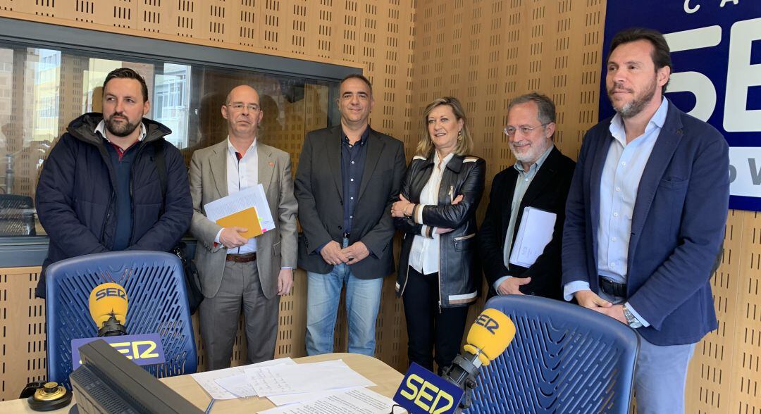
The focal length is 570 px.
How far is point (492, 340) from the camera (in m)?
1.14
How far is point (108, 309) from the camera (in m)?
1.39
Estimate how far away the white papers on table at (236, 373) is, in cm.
177.1
